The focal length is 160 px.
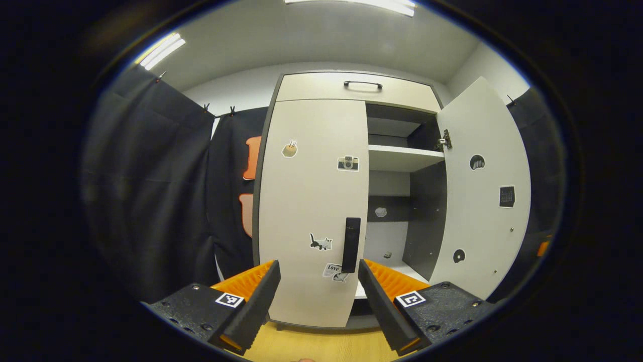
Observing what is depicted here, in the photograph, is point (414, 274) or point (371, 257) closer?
point (414, 274)

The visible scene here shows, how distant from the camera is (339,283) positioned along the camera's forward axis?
0.33 metres

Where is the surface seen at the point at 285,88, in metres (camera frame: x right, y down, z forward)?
(-0.116, -0.353, 0.434)

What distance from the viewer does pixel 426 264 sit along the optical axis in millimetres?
380

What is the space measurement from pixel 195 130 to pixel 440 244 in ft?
4.92

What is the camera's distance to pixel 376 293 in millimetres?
84

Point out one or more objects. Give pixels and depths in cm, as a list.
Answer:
- sticker [332, 270]: 33.3 cm

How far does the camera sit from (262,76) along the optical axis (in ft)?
4.67

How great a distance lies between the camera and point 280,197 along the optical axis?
1.243 feet

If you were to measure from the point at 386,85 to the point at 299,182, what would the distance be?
1.443 feet

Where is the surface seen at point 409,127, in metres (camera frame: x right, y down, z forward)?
(0.338, -0.241, 0.515)

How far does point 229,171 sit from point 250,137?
0.33 m

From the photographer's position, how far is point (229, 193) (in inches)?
41.50

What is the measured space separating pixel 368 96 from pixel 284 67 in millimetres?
1796

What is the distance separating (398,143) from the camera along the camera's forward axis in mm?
634

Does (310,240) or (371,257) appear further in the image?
(371,257)

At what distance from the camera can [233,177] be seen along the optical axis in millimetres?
1041
